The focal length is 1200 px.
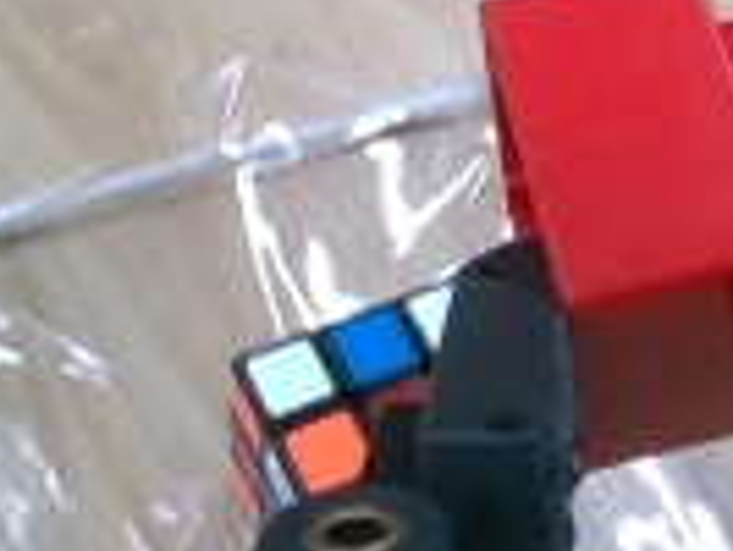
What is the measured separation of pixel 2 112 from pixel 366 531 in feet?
1.030

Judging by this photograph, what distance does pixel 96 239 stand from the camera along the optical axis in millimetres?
340

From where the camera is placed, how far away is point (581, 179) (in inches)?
3.62

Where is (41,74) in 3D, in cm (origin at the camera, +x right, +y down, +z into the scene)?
(-9.2, -5.9, 37.0)

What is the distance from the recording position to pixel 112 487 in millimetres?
303

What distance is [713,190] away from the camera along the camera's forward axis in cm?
8.9

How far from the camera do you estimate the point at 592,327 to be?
89mm

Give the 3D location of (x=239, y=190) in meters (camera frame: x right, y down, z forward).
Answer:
(-0.034, -0.024, 0.350)

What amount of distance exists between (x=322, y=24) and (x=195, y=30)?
0.038m

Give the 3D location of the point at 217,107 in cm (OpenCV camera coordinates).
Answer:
(-4.2, -5.0, 36.7)

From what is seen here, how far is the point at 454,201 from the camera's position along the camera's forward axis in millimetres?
353

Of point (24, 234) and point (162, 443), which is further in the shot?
point (24, 234)

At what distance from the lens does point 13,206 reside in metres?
0.341

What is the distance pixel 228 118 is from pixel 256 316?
0.068 meters

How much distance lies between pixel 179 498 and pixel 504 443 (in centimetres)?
24.1

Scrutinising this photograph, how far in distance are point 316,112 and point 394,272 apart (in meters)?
0.060

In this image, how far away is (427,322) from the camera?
265 millimetres

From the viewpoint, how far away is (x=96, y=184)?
345 mm

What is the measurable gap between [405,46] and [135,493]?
0.536 ft

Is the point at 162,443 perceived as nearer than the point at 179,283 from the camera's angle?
Yes
